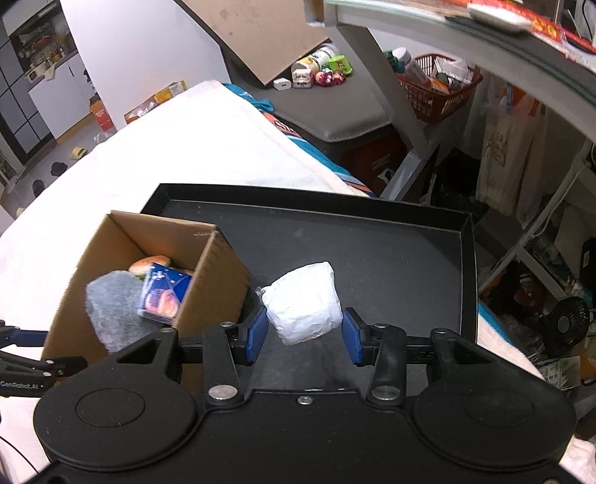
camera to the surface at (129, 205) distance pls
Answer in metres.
Depth: 0.398 metres.
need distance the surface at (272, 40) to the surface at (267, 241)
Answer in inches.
They're about 23.9 inches apart.
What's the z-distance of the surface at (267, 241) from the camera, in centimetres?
Roughly 32.0 centimetres.
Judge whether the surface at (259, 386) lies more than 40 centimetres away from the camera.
no
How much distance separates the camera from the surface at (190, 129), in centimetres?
The depth is 49.6 centimetres.
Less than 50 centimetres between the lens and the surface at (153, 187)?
yes
